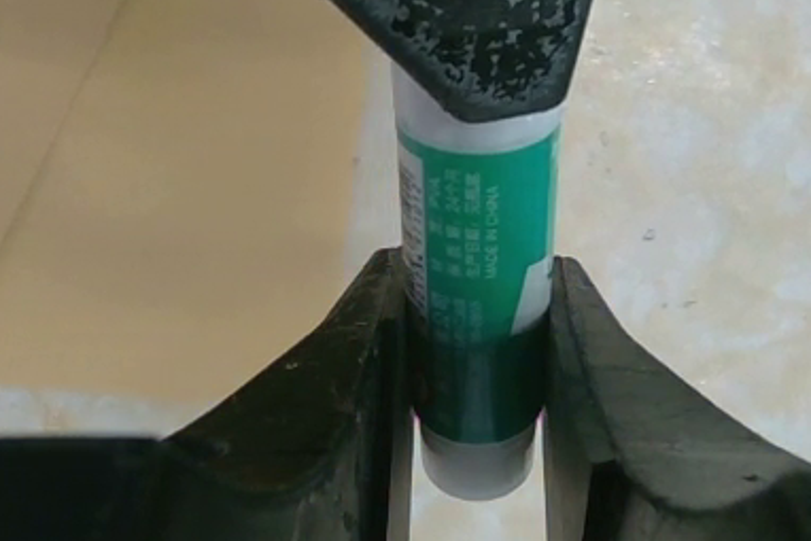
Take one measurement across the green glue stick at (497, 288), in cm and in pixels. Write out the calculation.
Actual size ~ 1.7 cm
Opposite edges: (409, 283), (549, 292)
Size in the image = sqrt((549 - 409)**2 + (292 - 283)**2) = 140 px
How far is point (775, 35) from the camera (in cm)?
22.4
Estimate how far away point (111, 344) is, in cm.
22.7
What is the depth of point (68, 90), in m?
0.208
